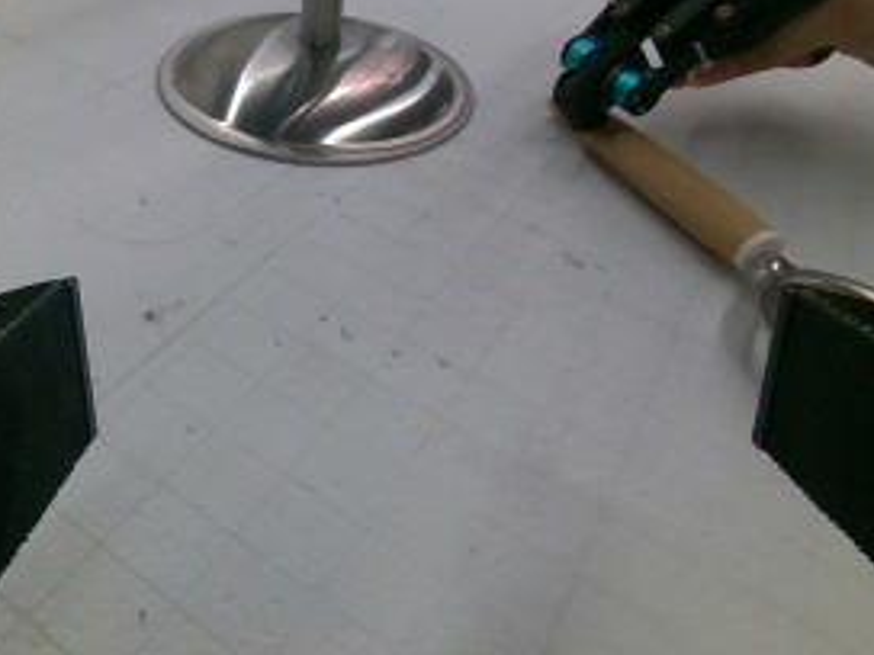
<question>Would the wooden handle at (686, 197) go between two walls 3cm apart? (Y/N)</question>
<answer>Y</answer>
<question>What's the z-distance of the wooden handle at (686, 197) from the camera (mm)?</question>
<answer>Depth: 265mm.</answer>
